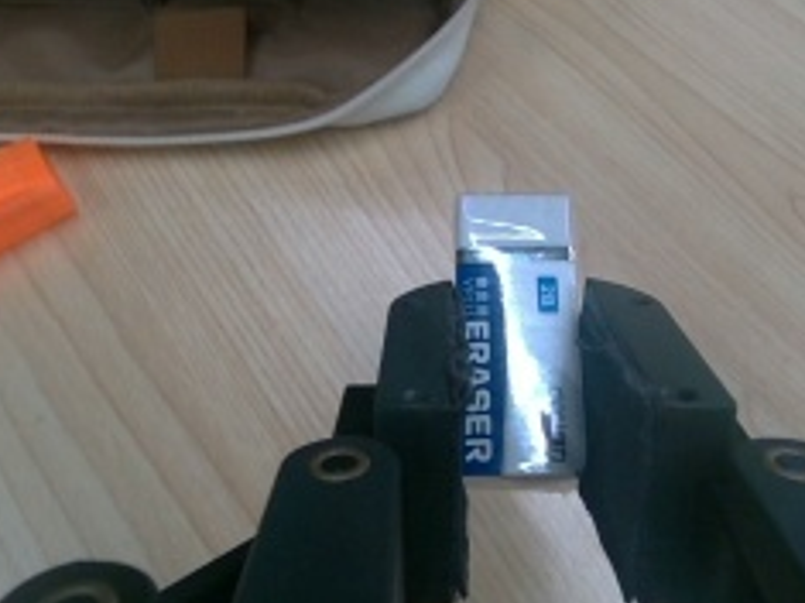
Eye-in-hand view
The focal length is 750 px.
Width of the small eraser please.
Answer:
0.013 m.
The small eraser — how long is it?
(A) 0.016 m (B) 0.035 m (C) 0.008 m (D) 0.004 m
Answer:
(B) 0.035 m
how far is it the open pouch at pixel [125, 11] to the small eraser at pixel [515, 351]
(A) 0.125 m (B) 0.432 m (C) 0.189 m (D) 0.286 m
Answer:
(C) 0.189 m
